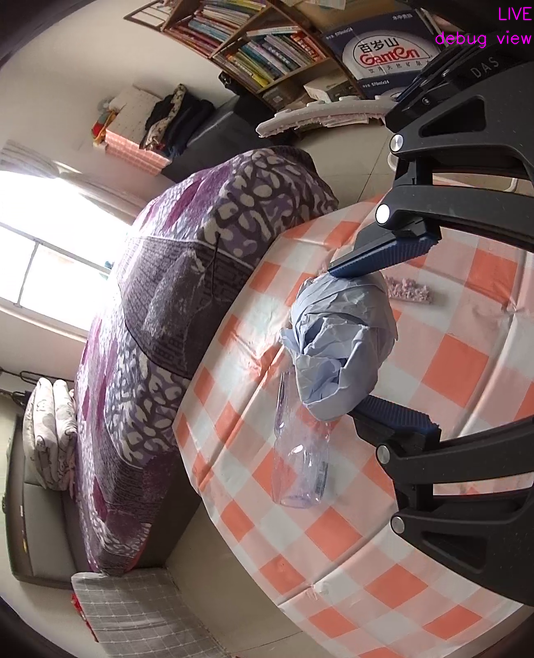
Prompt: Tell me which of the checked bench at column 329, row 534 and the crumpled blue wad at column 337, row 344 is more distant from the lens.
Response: the checked bench

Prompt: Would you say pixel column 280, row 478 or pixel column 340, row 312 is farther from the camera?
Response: pixel column 280, row 478

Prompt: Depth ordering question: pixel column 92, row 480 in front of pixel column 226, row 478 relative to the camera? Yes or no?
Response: no

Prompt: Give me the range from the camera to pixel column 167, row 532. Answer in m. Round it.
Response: about 0.68 m

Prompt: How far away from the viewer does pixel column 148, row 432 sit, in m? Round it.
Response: about 0.51 m

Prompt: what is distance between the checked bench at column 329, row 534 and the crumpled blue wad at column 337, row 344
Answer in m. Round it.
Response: about 0.26 m

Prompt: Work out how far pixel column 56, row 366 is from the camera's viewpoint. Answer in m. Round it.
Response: about 1.87 m

